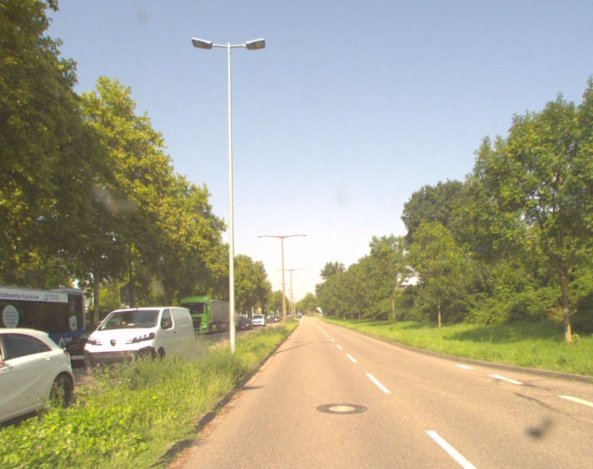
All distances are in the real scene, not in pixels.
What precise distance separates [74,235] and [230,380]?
70.6 feet

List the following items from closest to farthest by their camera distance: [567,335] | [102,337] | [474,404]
1. [474,404]
2. [102,337]
3. [567,335]

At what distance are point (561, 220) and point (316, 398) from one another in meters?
9.84

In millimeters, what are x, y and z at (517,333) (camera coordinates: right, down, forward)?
(10016, 4403, 19131)

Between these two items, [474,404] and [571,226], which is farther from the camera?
[571,226]

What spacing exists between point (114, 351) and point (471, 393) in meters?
8.60

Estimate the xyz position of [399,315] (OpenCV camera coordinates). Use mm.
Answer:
(12970, 10057, 53727)

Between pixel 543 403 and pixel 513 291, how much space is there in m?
21.8

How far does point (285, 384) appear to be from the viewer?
1005 centimetres

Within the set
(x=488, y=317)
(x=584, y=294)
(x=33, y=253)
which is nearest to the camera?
(x=584, y=294)

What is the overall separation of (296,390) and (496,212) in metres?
9.06

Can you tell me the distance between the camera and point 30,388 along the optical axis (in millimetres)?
6230

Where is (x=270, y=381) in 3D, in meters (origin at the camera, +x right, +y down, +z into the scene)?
(-0.66, 3.59, 10.44)

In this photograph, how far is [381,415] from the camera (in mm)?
6576

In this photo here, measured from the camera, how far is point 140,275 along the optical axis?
139 ft

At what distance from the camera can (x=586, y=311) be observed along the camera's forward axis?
17.7 meters

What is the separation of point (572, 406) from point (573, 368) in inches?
148

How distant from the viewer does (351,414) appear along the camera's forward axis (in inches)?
260

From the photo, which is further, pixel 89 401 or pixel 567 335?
pixel 567 335

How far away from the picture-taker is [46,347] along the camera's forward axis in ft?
23.6

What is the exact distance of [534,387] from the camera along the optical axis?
29.6 feet

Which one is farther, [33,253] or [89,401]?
[33,253]

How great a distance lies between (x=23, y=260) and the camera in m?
25.8
